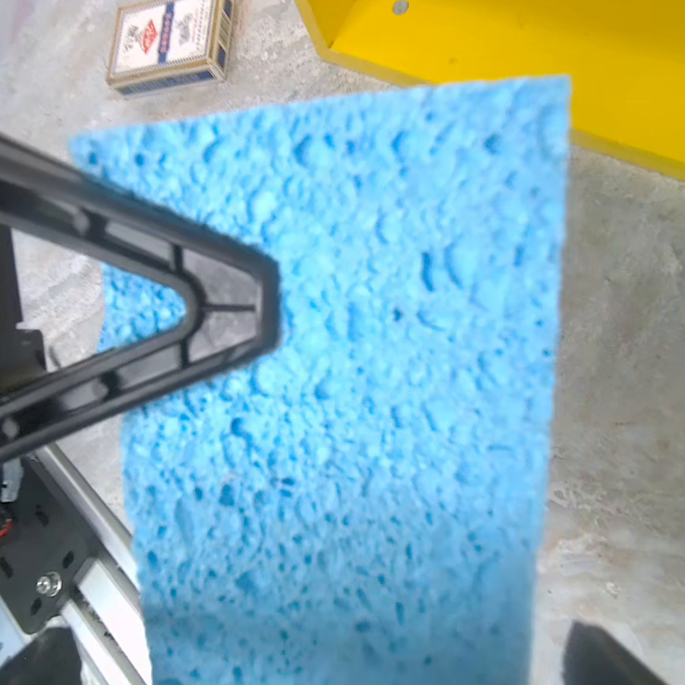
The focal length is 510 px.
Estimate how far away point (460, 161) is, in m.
0.077
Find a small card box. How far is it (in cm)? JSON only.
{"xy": [170, 38], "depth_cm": 35.5}
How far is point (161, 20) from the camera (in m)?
0.362
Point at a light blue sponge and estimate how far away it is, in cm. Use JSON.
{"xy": [341, 421], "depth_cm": 8.8}
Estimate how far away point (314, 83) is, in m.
0.330
